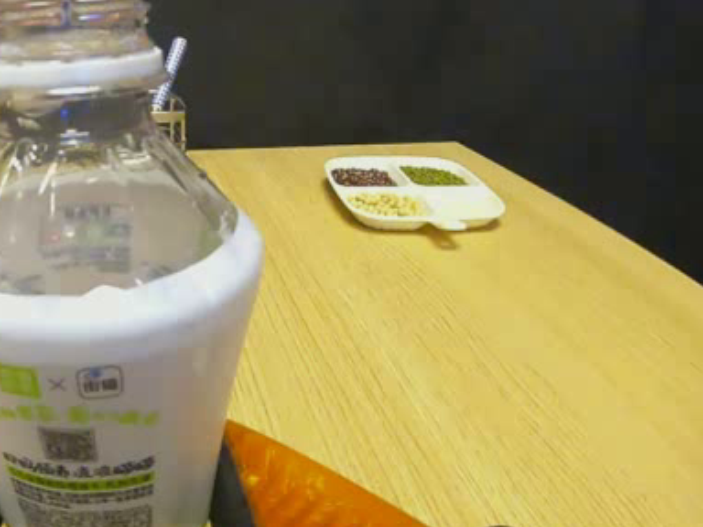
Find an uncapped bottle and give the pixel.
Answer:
(90, 359)

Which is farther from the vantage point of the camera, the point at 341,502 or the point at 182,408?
the point at 341,502

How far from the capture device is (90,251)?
76 millimetres

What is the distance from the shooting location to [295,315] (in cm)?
36.4

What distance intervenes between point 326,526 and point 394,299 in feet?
0.953

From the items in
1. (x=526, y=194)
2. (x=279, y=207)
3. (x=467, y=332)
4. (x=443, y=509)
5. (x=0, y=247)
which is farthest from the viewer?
(x=526, y=194)

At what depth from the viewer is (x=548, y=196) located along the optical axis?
60.2 cm

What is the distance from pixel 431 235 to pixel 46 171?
0.427m

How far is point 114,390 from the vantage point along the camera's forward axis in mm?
80

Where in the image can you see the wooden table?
(529, 377)

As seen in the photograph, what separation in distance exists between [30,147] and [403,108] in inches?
27.94

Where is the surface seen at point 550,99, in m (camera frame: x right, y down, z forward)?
(0.308, -0.247, 0.819)

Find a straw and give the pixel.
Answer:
(173,70)

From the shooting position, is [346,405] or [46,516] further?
[346,405]

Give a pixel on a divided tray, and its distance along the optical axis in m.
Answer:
(414, 194), 0.524 m

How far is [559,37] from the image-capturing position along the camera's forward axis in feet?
2.546

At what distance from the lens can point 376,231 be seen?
1.598 feet

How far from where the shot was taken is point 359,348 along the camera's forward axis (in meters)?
0.339

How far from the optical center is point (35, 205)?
7.5cm

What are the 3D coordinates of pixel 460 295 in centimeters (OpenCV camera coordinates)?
(7.6, 2.6, 40.7)

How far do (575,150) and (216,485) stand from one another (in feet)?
2.906
